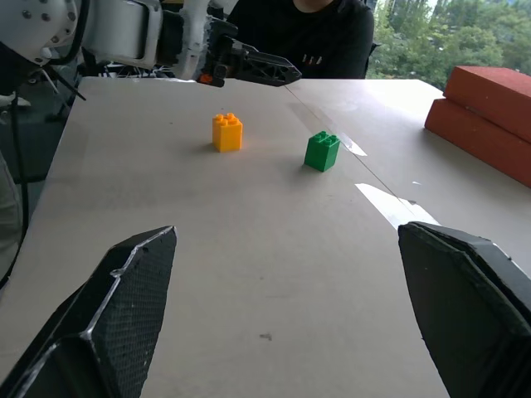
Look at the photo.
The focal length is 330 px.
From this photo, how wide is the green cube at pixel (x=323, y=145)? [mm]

39 mm

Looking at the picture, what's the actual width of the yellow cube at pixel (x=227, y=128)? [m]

0.040 m

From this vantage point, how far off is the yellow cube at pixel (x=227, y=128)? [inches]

16.9 in

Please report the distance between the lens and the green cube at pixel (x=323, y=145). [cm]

40.9 cm

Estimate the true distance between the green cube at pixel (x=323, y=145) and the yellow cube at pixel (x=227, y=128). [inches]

5.0 in

